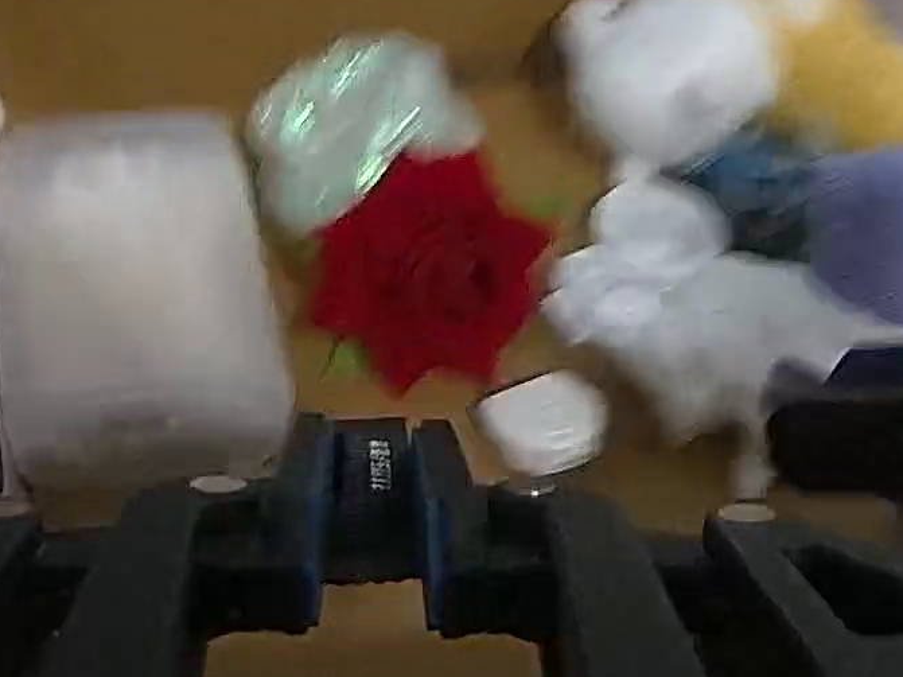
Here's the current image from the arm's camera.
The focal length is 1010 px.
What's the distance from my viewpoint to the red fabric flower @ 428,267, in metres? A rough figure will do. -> Around 0.23 m.
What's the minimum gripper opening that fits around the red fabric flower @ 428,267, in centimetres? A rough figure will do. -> Around 5 cm.
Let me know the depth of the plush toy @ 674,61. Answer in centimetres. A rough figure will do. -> Around 29 cm.
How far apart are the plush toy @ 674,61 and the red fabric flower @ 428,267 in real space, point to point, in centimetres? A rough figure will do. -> Around 11 cm.
